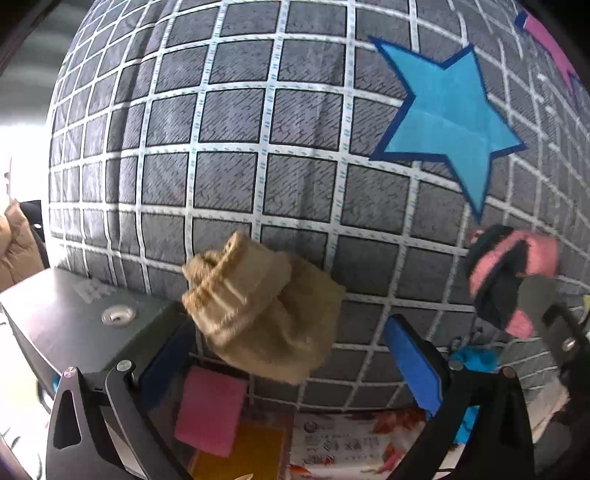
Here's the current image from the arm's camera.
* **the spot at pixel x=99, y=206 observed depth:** 0.13 metres
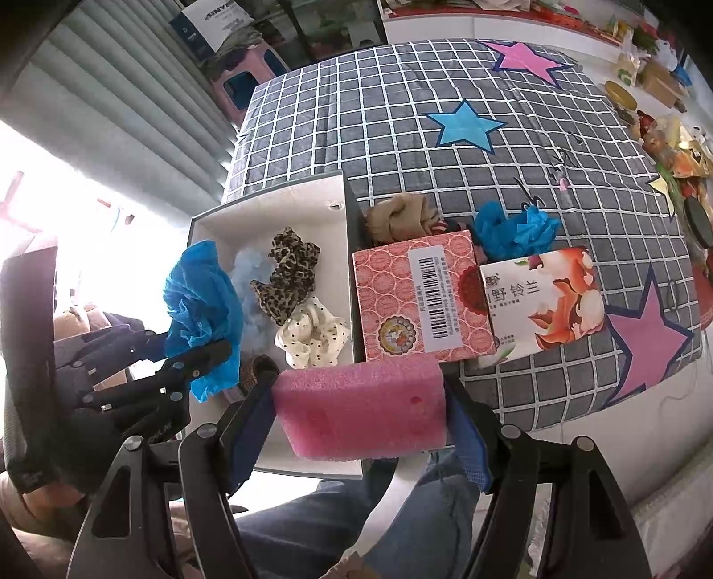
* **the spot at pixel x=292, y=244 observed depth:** 0.30 metres
